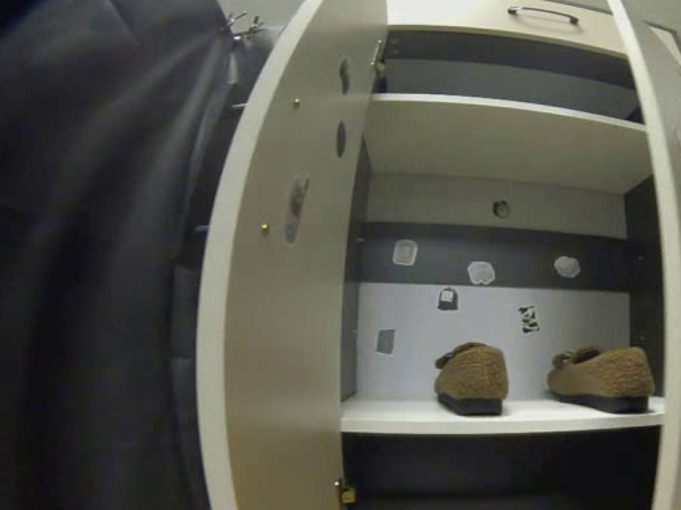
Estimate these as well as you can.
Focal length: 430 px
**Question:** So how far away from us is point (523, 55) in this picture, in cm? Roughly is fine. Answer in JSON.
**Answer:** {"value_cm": 53}

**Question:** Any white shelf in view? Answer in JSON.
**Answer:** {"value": true}

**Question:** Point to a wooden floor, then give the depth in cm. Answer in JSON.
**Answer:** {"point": null, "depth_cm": null}

